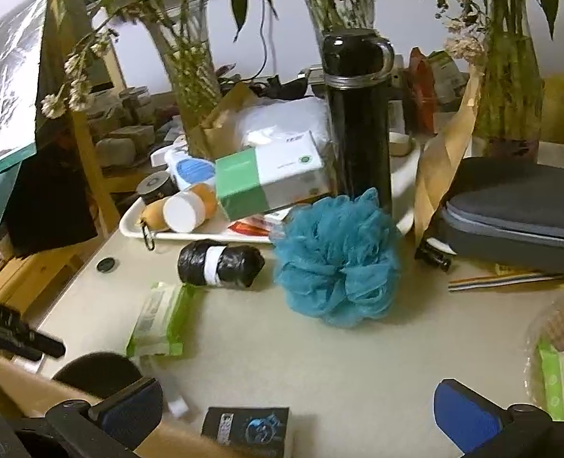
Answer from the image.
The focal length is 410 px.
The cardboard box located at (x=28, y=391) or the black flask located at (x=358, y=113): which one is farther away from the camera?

black flask

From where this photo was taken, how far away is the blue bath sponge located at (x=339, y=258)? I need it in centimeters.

37.8

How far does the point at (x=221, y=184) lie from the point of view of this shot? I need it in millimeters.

511

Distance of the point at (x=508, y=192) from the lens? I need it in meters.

0.391

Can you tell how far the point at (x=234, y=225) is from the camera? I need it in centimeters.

57.0

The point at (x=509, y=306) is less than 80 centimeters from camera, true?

Yes.

